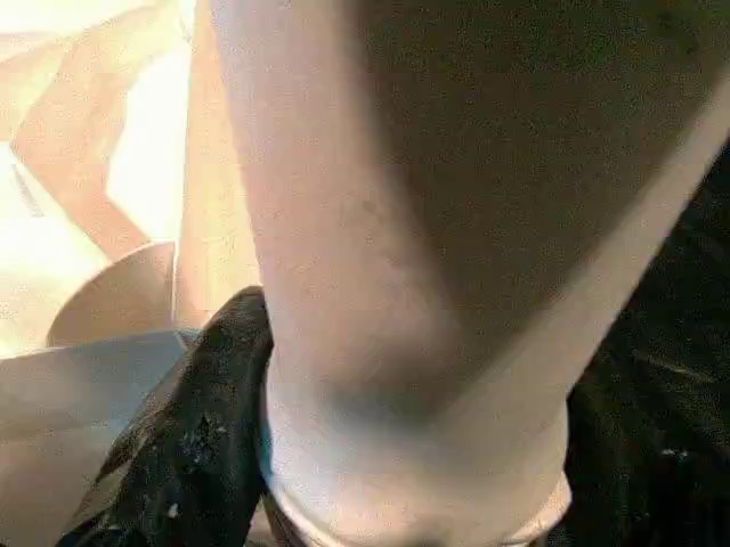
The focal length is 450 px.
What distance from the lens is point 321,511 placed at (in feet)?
0.241

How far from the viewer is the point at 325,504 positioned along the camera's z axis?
0.239 ft

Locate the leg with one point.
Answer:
[434,228]

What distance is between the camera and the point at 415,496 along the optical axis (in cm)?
6.8

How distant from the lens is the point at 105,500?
2.18 inches

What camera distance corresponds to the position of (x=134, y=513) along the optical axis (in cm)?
5.5
